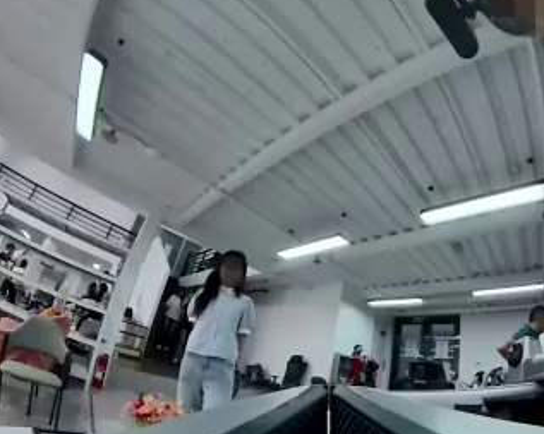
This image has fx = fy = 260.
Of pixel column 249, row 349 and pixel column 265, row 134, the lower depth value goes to pixel column 265, row 134.
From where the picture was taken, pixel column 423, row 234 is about 304 cm away.
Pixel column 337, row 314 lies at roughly 484 cm from the camera.
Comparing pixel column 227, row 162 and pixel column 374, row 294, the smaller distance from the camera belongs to pixel column 227, row 162.
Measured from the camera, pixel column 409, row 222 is 305 cm away.
